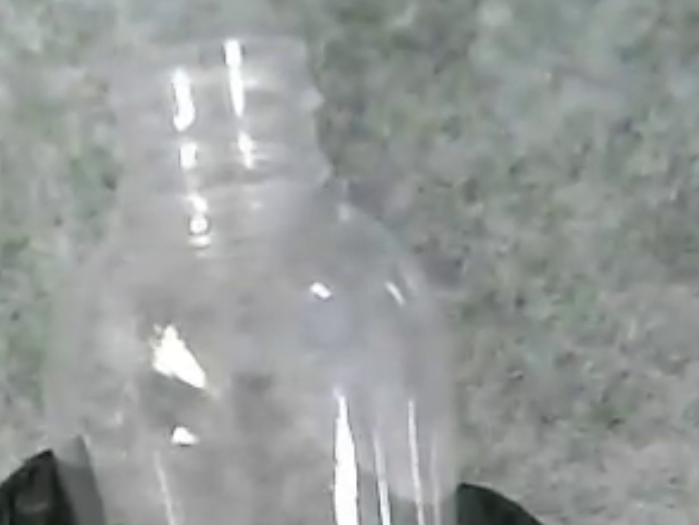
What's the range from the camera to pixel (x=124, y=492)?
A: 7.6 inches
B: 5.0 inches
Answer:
B
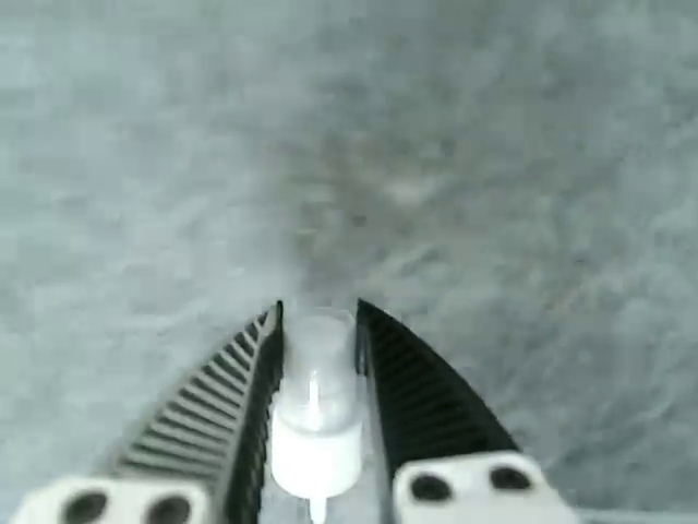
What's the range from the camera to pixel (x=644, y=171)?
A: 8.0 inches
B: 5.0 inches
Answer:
B
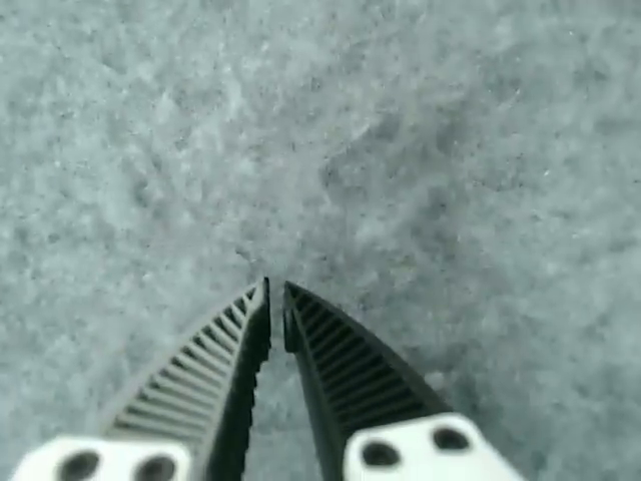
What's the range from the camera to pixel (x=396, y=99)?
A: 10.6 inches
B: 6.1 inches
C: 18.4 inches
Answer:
B
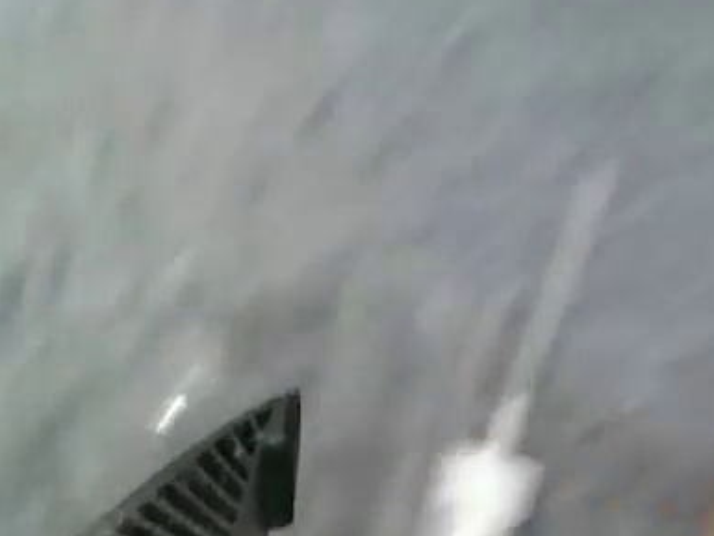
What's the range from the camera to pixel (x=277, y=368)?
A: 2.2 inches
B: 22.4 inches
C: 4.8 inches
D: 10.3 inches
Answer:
D
